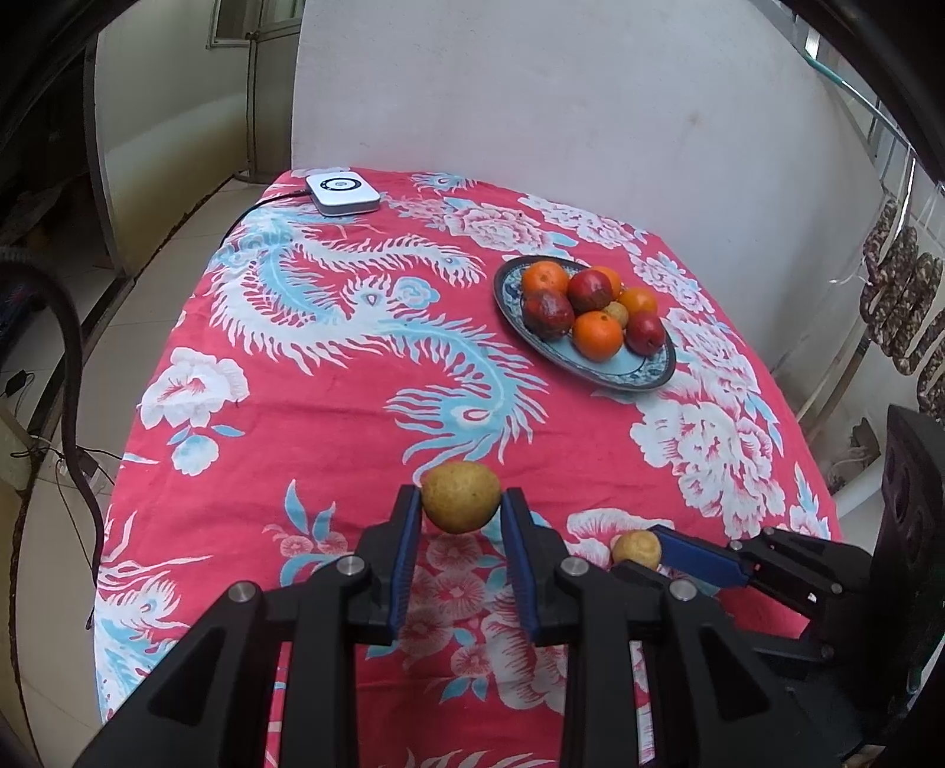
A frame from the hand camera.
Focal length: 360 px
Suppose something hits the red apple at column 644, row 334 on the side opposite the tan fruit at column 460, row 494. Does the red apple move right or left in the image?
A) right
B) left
B)
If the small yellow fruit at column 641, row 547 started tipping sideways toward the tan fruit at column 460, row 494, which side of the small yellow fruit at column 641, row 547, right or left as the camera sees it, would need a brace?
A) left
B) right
A)
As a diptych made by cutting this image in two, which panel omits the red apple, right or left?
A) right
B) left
B)
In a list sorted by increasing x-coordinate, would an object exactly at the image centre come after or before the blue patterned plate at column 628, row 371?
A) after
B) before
B)
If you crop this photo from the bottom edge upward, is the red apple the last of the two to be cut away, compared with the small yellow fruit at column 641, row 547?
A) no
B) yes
B)
